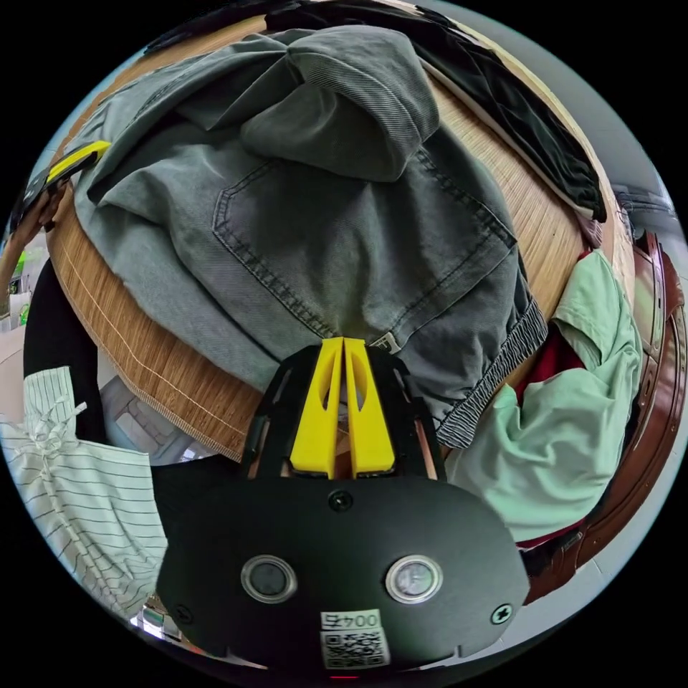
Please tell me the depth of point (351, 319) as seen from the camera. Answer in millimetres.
172 millimetres
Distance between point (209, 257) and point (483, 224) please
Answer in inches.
9 inches
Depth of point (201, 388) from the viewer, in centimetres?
18 centimetres
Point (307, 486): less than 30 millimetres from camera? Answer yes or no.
No
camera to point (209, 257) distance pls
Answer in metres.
0.13 metres
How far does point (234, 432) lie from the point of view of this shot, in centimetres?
20 centimetres
